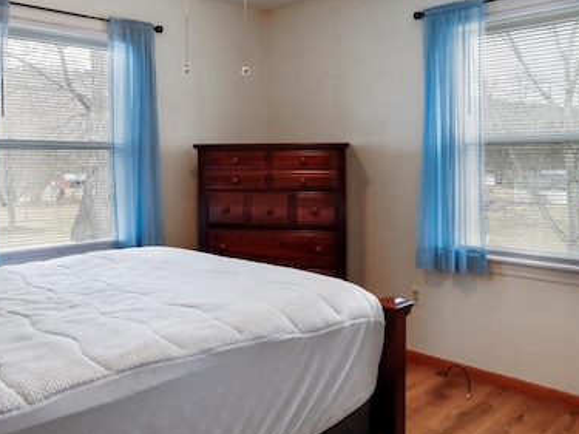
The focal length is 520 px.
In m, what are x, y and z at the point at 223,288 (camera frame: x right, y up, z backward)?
(-0.23, -0.24, -1.78)

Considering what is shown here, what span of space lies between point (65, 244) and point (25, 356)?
2191 mm

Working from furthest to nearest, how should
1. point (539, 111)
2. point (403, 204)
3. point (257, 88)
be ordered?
point (257, 88)
point (403, 204)
point (539, 111)

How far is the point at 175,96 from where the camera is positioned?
3.65m

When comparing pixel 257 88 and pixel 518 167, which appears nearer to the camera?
pixel 518 167

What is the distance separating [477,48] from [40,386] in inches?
116

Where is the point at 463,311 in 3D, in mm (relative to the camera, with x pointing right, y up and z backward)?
(1046, -560, -3394)

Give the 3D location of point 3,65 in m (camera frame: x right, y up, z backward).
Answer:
(-1.67, 0.88, -2.80)

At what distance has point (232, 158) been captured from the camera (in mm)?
3444

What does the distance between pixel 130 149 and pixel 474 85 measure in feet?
7.10

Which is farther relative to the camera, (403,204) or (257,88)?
(257,88)

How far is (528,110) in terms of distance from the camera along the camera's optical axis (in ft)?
10.00

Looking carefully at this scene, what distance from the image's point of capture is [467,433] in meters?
2.69

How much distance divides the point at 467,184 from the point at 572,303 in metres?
0.81

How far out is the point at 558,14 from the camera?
2917mm

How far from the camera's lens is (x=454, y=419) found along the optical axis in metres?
2.83

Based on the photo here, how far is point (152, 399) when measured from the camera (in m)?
1.15

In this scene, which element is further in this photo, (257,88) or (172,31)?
(257,88)

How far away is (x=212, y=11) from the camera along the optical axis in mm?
3869

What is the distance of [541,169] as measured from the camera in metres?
3.06

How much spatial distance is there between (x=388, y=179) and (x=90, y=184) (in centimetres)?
199

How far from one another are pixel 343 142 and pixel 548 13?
140 cm

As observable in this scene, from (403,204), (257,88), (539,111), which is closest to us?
(539,111)
